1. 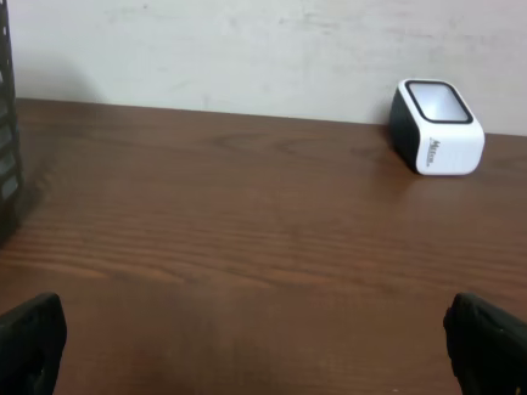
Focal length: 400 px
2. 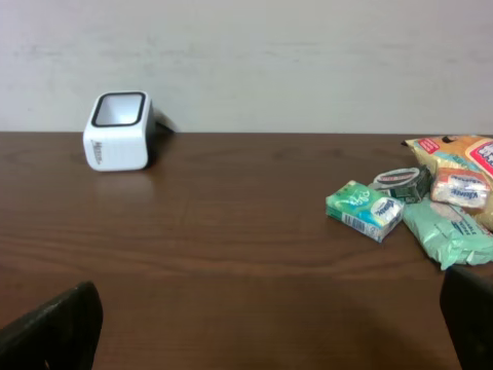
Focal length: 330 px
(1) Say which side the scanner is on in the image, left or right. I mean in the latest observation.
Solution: Left
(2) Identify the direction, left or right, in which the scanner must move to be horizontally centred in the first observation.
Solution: Left
